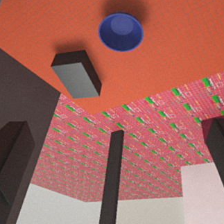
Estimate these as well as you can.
the bowl located at (120, 32) depth estimate: 40.1 centimeters
camera-to-box located at (77, 74) distance: 46.7 centimeters
the spot at pixel (21, 5) distance to camera: 38.4 centimeters
nearer the camera, the spot at pixel (113, 190) or the spot at pixel (121, 46): the spot at pixel (121, 46)
